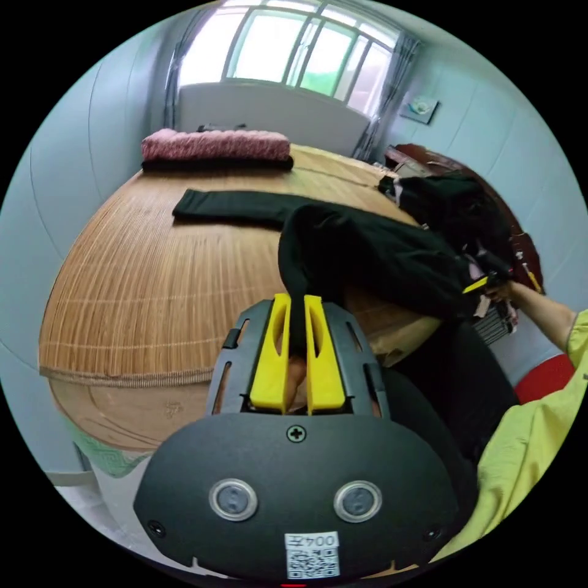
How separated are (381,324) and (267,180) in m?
0.579

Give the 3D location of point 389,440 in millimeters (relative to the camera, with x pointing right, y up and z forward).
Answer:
(32, -47, 41)

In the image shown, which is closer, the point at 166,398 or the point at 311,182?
the point at 166,398

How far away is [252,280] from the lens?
26.9 centimetres

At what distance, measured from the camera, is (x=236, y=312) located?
0.231 meters

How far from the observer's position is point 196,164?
454 mm

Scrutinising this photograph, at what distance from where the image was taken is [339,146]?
1821 mm

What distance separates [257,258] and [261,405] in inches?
10.63

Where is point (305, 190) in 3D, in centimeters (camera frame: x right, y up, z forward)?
(3.3, 37.9, 53.7)

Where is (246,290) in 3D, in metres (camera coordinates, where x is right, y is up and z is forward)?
(-0.075, 0.013, 0.256)

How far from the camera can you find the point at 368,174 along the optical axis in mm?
1125

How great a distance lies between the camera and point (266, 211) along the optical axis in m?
0.352

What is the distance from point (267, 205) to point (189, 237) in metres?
0.190

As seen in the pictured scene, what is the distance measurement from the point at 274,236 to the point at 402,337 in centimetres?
33.2

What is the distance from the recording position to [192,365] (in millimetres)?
175

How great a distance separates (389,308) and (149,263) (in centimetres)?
44.6

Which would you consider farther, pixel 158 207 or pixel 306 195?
pixel 306 195

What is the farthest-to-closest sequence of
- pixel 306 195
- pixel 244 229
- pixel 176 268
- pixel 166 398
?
pixel 306 195 → pixel 244 229 → pixel 176 268 → pixel 166 398

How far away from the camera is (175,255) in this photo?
0.256 meters

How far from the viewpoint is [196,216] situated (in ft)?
1.021

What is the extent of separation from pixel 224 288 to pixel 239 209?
0.672 feet

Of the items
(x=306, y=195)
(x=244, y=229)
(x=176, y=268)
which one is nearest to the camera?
(x=176, y=268)

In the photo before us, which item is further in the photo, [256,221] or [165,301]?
[256,221]
